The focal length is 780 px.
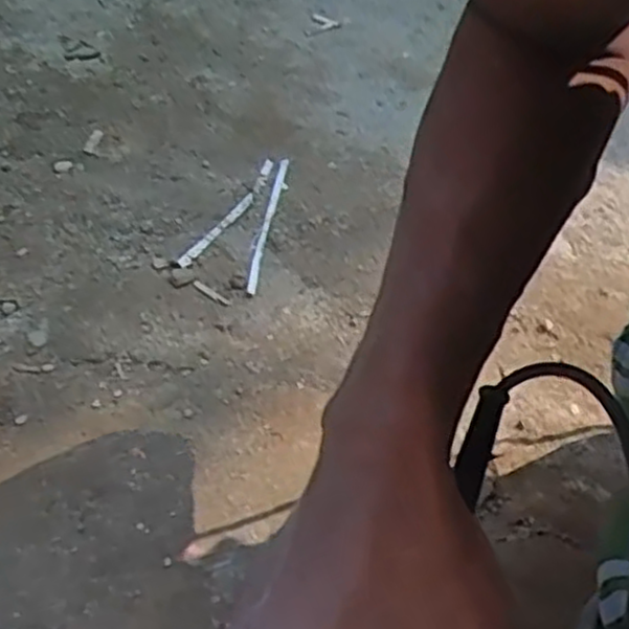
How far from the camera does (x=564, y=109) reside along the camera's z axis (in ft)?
1.156

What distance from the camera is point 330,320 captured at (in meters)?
0.682

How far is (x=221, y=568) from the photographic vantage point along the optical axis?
49.9 centimetres

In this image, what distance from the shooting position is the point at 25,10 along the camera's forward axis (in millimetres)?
965

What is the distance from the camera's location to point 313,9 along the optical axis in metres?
1.097

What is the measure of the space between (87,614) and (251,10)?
0.863 meters

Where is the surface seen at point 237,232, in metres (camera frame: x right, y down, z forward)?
(-0.075, -0.079, 0.752)

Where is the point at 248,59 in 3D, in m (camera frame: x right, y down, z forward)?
(-0.085, -0.329, 0.989)

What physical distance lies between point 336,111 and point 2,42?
0.410m

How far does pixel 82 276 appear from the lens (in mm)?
680

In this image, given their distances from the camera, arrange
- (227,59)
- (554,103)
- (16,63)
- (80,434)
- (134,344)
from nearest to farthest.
(554,103) → (80,434) → (134,344) → (16,63) → (227,59)

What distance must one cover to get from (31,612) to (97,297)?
0.274 metres

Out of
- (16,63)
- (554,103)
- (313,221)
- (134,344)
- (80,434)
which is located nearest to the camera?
(554,103)

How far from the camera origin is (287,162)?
83.6cm

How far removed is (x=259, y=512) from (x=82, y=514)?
11.7 cm

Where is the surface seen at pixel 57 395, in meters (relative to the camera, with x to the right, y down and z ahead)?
(-0.194, 0.061, 0.586)

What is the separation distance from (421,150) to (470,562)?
0.186m

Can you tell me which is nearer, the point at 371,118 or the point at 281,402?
the point at 281,402

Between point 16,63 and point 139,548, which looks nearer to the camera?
point 139,548

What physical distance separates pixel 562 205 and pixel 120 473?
0.349m

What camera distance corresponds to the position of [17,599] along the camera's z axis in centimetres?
47.1

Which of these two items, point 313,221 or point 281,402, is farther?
point 313,221

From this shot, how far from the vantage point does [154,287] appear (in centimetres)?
68.4
